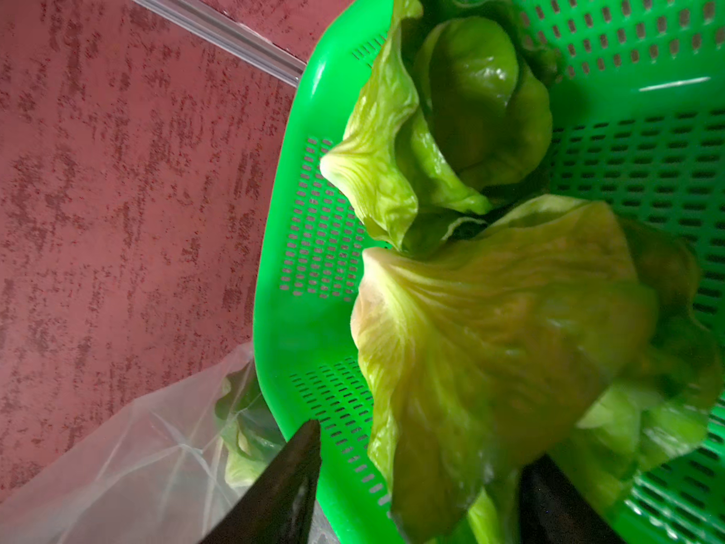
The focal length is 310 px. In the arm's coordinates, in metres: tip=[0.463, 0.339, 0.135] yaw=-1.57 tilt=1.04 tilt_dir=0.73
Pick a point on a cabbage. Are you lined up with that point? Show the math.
Cabbage: pixel (453, 344)
Spot straight below the gripper: (406, 440)
Gap right in the image ~ 0.026 m
Gap up in the image ~ 0.027 m
Image right, in the arm's axes = (cos(yaw), sin(yaw)) = (cos(-1.57), sin(-1.57)) = (0.001, -1.000)
Image up, in the arm's axes = (-sin(yaw), cos(yaw)) = (1.000, 0.001)
Move = gap right * image right + gap up * image up = 0.026 * (0.001, -1.000) + 0.027 * (1.000, 0.001) = (0.027, -0.026) m
Goal = tip + move = (0.463, 0.339) + (0.027, -0.026) = (0.490, 0.313) m
Distance to move = sqrt(0.027**2 + (-0.026)**2) = 0.037 m
Lined up (within 0.02 m)? 0.037 >= 0.02, so no
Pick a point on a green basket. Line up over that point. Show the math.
Green basket: pixel (698, 95)
Spot straight below the gripper: (406, 440)
Gap right in the image ~ 0.077 m
Gap up in the image ~ 0.129 m
Image right, in the arm's axes = (cos(yaw), sin(yaw)) = (cos(-1.57), sin(-1.57)) = (0.001, -1.000)
Image up, in the arm's axes = (-sin(yaw), cos(yaw)) = (1.000, 0.001)
Move = gap right * image right + gap up * image up = 0.077 * (0.001, -1.000) + 0.129 * (1.000, 0.001) = (0.129, -0.077) m
Goal = tip + move = (0.463, 0.339) + (0.129, -0.077) = (0.592, 0.262) m
Distance to move = sqrt(0.129**2 + (-0.077)**2) = 0.150 m
Lined up to begin with (within 0.02 m)? 0.150 >= 0.02, so no
